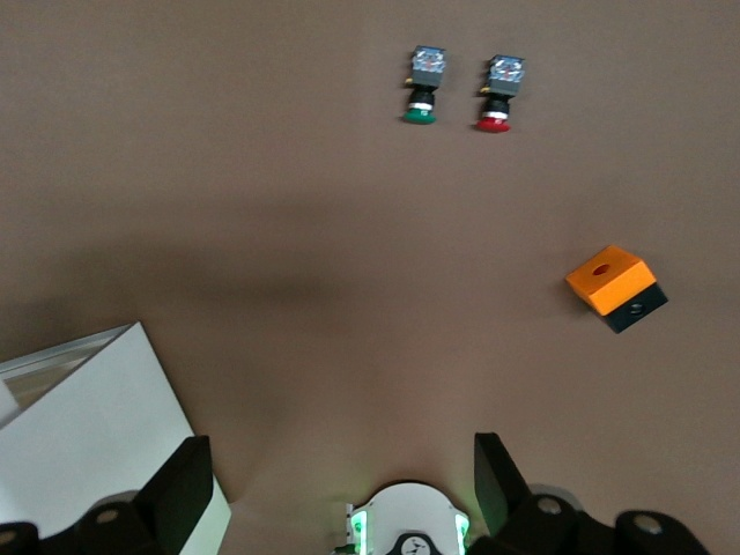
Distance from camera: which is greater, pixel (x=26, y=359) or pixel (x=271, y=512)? pixel (x=271, y=512)
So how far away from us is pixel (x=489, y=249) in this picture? 589 millimetres
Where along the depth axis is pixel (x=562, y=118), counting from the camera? 535 millimetres
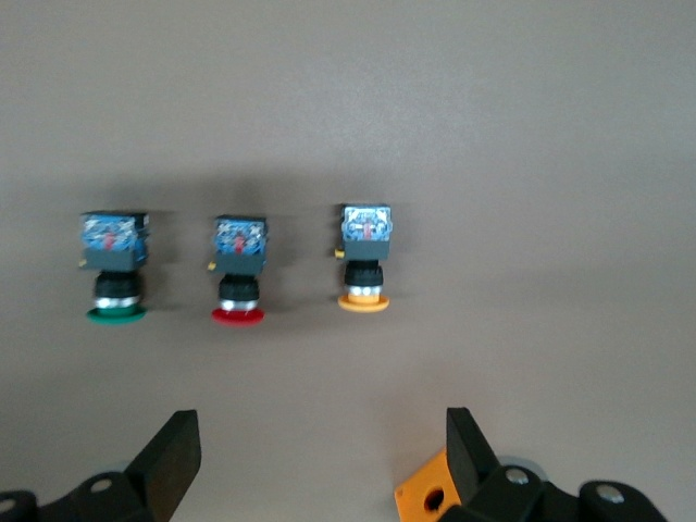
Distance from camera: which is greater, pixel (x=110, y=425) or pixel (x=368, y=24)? pixel (x=110, y=425)
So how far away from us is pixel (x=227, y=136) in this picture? 303 millimetres
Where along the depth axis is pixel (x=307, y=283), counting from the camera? 335 millimetres
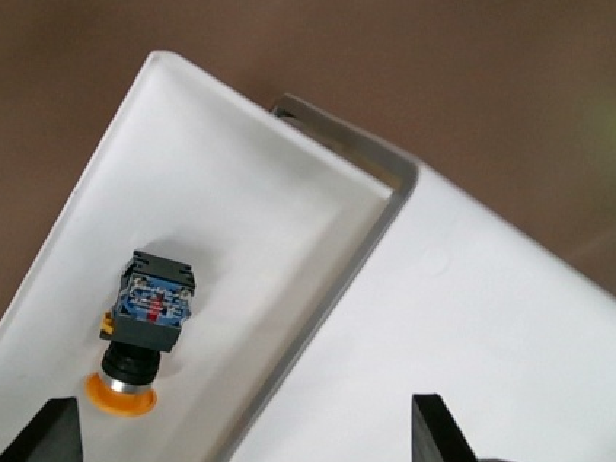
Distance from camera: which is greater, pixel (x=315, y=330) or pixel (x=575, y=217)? pixel (x=575, y=217)
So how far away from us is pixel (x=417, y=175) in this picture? 249 millimetres
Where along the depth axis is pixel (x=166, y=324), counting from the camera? 289 millimetres
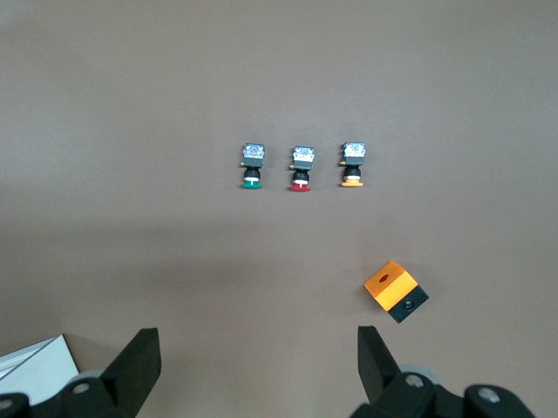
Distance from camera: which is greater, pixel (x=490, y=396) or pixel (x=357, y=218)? pixel (x=357, y=218)
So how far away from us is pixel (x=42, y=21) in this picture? 587 millimetres
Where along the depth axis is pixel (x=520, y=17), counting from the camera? 596 millimetres
